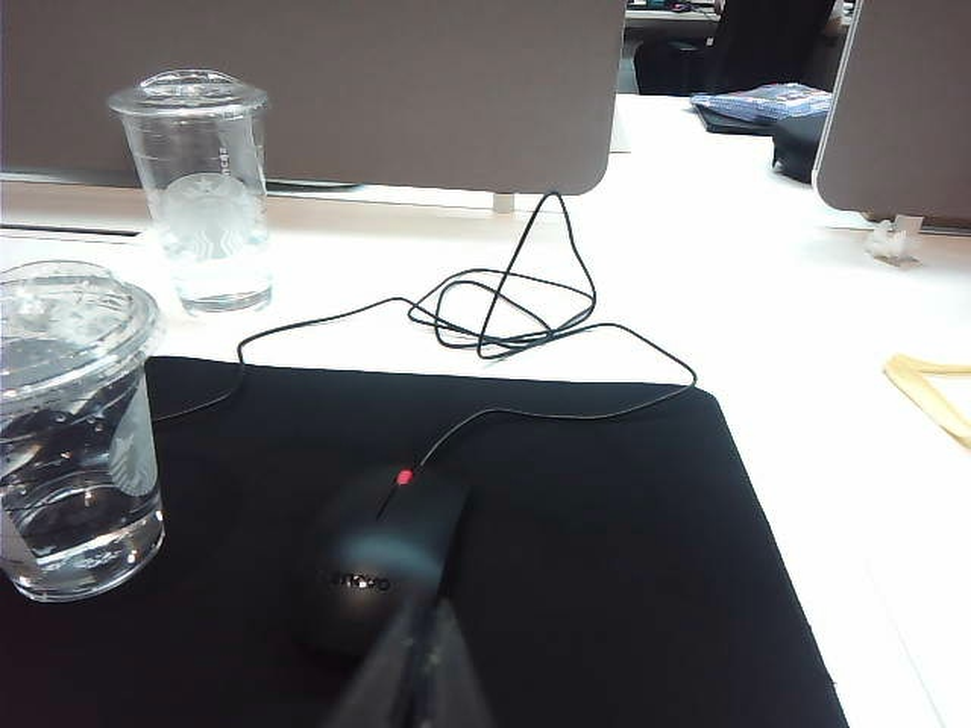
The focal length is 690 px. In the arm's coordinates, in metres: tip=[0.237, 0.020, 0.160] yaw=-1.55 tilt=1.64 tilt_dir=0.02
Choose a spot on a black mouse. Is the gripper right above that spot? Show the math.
Black mouse: at (380, 542)
Going straight down, the gripper lands: below the picture
Offset right in the picture ≈ -0.033 m
Offset up in the picture ≈ 0.137 m
Picture right, in the arm's axes = (cos(yaw), sin(yaw)) = (cos(-1.55), sin(-1.55)) = (0.021, -1.000)
Picture up, in the arm's axes = (-sin(yaw), cos(yaw)) = (1.000, 0.021)
Move = offset right · picture right + offset up · picture up = -0.033 · (0.021, -1.000) + 0.137 · (1.000, 0.021) = (0.136, 0.036) m
New position = tip + move = (0.237, 0.020) + (0.136, 0.036) = (0.373, 0.056) m
Distance to move = √(0.136² + 0.036²) = 0.141 m
Lined up (within 0.02 m)? 0.141 ≥ 0.02, so no
